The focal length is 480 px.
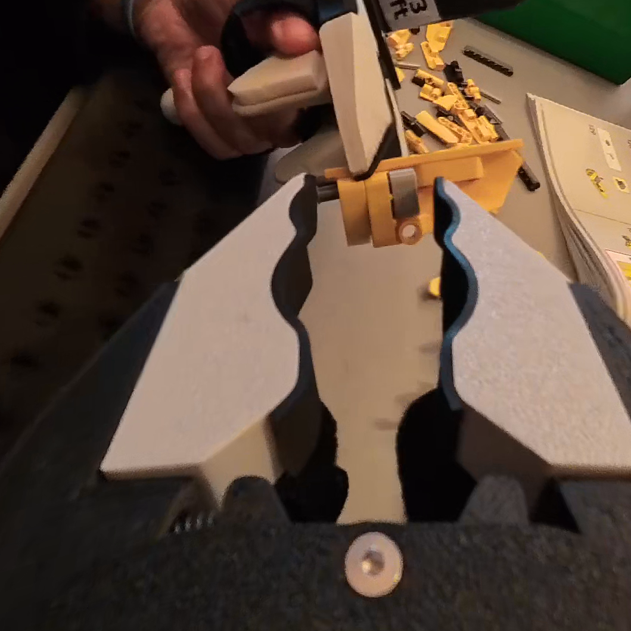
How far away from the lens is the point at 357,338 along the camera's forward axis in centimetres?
27.2

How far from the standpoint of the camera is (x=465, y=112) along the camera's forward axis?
0.372 m

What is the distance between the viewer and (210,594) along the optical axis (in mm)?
55

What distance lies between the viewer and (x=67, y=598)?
0.187 ft

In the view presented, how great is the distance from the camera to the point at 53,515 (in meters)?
0.068

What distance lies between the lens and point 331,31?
0.506 ft

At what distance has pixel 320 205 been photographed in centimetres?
30.1

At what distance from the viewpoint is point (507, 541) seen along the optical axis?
54 mm

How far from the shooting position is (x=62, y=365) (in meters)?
0.206

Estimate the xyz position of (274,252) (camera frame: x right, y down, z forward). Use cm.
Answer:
(-0.8, -1.4, 10.2)
